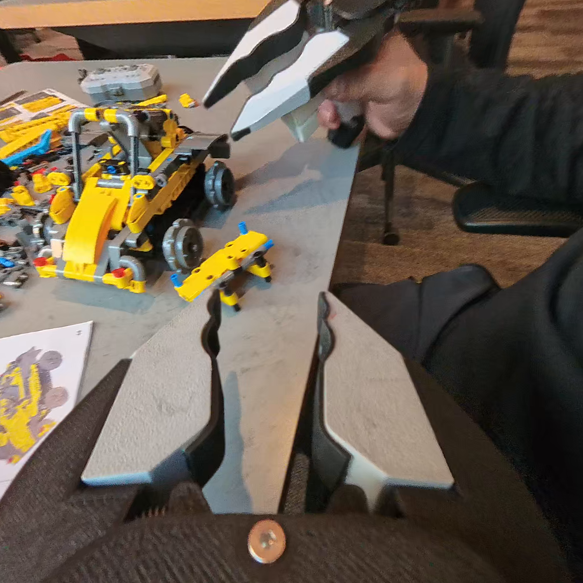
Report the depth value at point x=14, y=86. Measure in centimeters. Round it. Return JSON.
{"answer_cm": 58}
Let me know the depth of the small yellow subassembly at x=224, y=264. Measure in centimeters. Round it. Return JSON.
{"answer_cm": 22}
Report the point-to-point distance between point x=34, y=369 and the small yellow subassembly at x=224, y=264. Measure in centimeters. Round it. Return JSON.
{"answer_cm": 14}
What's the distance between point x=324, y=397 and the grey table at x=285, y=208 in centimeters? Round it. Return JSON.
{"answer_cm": 24}
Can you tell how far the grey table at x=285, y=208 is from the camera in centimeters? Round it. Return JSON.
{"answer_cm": 29}
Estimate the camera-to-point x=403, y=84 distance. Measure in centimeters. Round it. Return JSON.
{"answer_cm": 29}
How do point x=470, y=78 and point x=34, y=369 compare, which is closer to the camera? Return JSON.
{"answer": "point x=34, y=369"}
